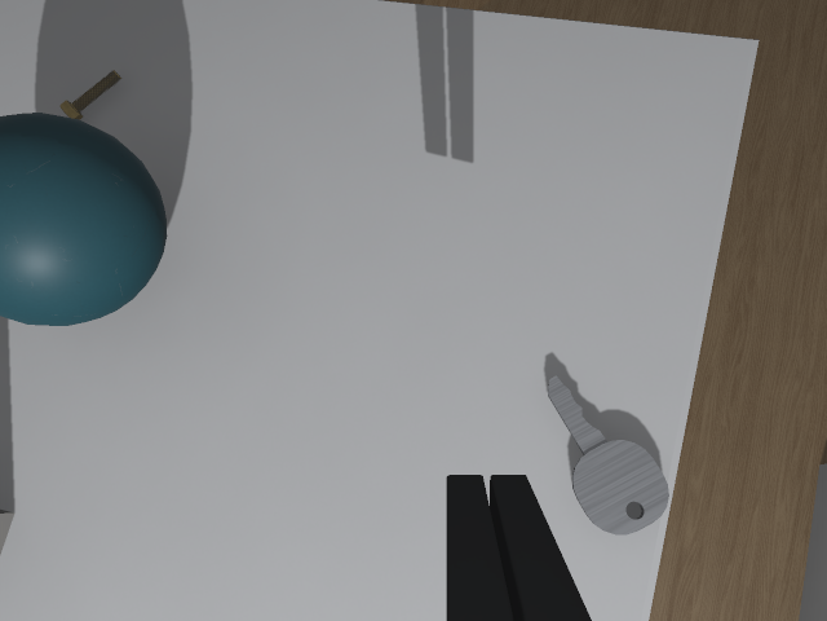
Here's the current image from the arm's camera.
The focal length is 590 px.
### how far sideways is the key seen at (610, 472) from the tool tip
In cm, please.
Right 3.5 centimetres

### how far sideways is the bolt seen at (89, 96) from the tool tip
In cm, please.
Left 12.5 centimetres

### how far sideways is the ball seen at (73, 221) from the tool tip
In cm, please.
Left 9.2 centimetres

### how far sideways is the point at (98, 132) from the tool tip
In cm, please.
Left 9.4 centimetres

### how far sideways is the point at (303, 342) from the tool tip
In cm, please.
Left 4.3 centimetres

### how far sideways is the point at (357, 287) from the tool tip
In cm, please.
Left 2.8 centimetres

